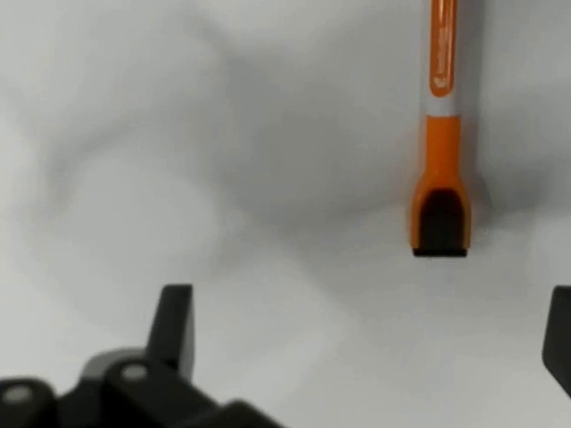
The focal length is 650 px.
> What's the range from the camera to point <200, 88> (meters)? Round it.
roughly 0.21 m
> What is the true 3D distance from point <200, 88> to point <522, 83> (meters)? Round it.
roughly 0.10 m
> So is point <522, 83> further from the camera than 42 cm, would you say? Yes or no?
no
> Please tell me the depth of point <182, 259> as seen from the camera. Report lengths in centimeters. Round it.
roughly 23 cm
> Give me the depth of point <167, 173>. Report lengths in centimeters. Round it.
roughly 22 cm
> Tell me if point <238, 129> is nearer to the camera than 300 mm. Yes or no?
yes
